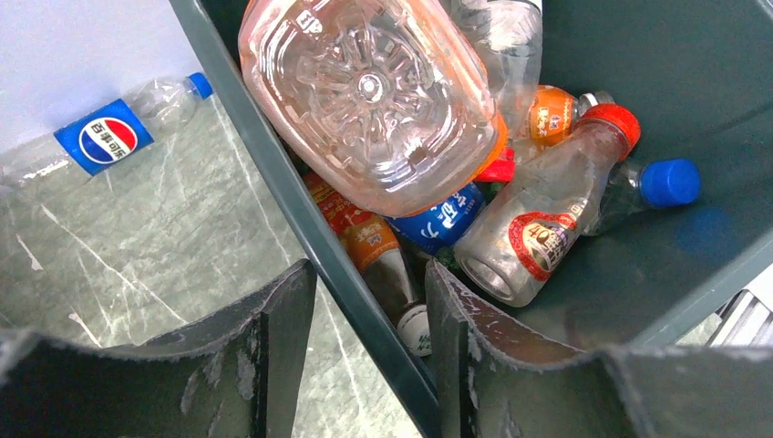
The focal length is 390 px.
I'm about to grab the bottle at (516, 242). How wide is it, in inches?

2.2

What's the straight distance from the blue label at (108, 134) over to the bottle at (516, 242), in inches?

17.3

Give an estimate of the overall length of the bottle at (516, 242). (Unit: inches)

6.2

